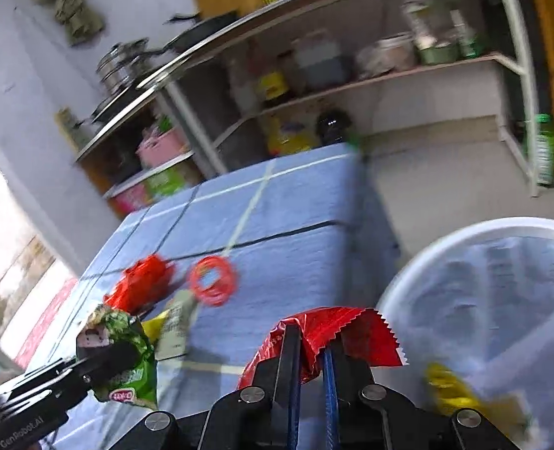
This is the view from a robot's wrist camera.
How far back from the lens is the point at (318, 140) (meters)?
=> 1.239
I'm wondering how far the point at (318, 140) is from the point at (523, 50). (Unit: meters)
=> 0.875
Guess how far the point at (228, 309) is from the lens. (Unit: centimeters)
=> 27.9
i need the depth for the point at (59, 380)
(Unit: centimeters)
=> 11.9
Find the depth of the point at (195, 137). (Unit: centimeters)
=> 99.6
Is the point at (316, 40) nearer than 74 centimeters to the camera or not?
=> no
